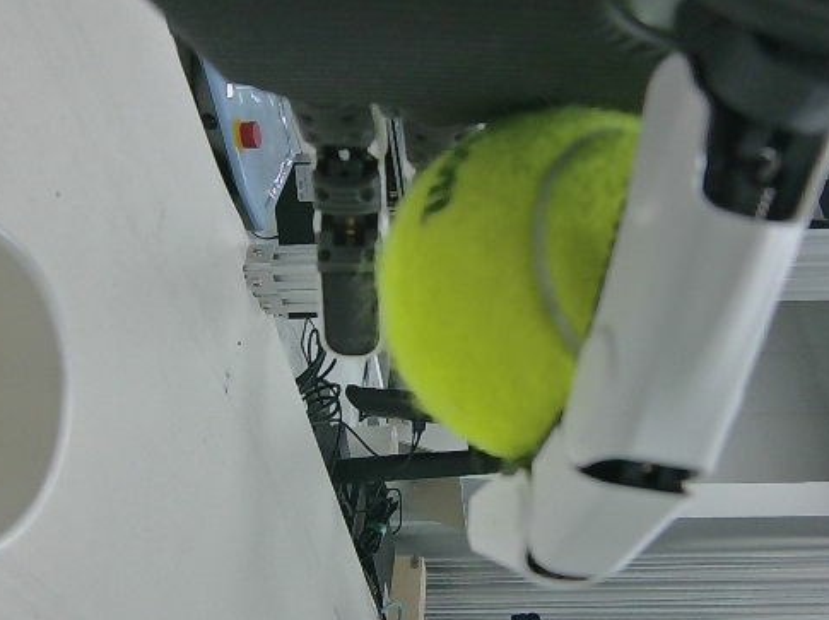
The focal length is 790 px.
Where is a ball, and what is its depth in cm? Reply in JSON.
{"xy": [510, 284], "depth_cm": 10.1}
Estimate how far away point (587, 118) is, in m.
0.10
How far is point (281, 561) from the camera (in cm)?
82.3
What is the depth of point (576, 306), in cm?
9.9
